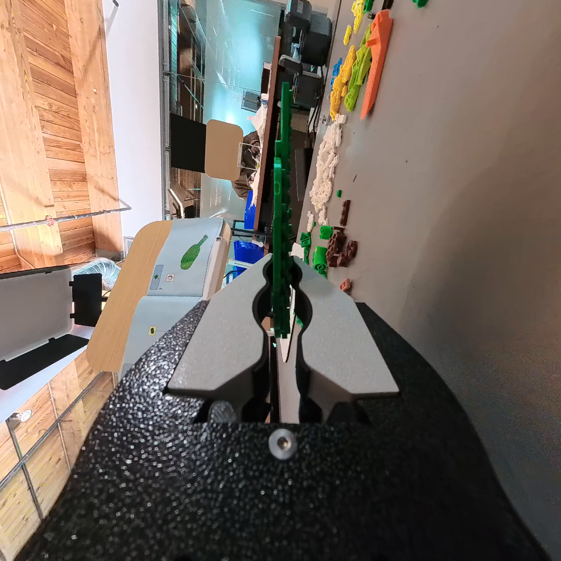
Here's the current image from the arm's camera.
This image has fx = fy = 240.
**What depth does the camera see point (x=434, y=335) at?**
10.1 centimeters

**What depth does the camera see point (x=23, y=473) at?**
304.0 centimeters

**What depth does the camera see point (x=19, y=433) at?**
292.2 centimeters

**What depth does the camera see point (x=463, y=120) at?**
10.1 centimeters

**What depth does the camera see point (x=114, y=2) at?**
279.9 centimeters

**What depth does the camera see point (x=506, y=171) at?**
7.9 centimeters

